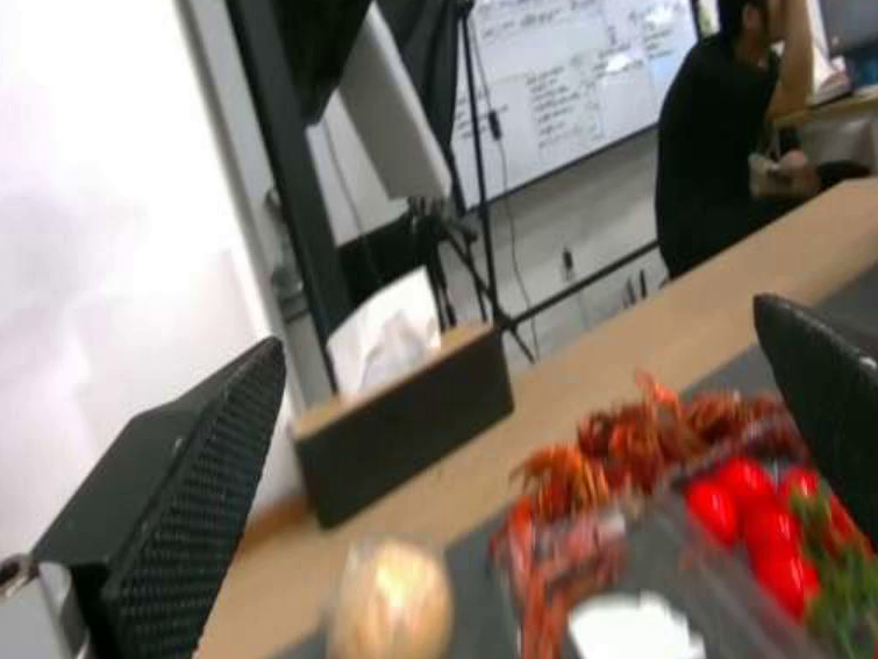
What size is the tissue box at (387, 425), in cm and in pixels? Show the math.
Actual size: about 22.3 cm
Edges: (305, 479), (503, 351)
Apparent size = sqrt((503 - 305)^2 + (479 - 351)^2) = 236 px
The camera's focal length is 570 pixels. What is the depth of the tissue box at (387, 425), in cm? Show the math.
Depth = focal length * actual size / apparent size = 570 * 22.3 / 236 = 53.9 cm
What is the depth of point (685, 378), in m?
0.537
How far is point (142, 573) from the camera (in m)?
0.072
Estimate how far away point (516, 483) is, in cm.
49.1
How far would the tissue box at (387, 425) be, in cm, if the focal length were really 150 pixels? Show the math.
Depth = focal length * actual size / apparent size = 150 * 22.3 / 236 = 14.2 cm
